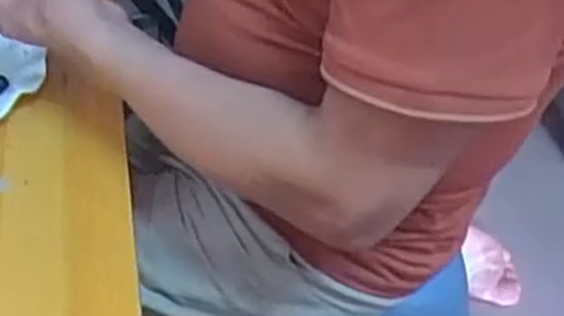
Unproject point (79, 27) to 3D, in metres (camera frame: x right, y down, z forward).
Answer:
(-0.150, -0.096, 0.648)

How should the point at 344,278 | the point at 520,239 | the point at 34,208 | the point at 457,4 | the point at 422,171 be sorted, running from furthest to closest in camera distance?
the point at 520,239 → the point at 344,278 → the point at 34,208 → the point at 422,171 → the point at 457,4

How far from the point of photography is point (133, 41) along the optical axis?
0.648 metres

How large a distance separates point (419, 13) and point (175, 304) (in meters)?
0.358

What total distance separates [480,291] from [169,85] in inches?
28.66

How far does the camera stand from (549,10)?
493mm

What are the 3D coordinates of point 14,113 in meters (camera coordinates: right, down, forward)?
(-0.219, -0.036, 0.715)

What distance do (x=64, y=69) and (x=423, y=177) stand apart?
35.6 centimetres

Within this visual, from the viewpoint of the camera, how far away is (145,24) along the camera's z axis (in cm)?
141.3

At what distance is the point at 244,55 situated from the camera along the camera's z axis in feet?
2.217

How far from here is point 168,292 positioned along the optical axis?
724 mm

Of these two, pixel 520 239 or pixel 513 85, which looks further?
pixel 520 239

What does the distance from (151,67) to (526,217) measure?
85.7cm

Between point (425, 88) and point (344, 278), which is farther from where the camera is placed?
point (344, 278)

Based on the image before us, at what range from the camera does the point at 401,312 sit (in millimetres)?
834

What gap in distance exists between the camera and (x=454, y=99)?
1.607 feet

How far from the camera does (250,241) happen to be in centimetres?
71.2

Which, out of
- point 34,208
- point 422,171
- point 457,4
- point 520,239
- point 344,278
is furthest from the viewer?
point 520,239

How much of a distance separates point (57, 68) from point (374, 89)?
357 mm

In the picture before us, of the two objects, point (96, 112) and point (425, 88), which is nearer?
point (425, 88)

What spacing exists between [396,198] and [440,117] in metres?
0.081

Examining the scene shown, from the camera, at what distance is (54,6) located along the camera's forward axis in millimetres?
652

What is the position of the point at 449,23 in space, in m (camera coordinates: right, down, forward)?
(0.091, -0.074, 0.485)
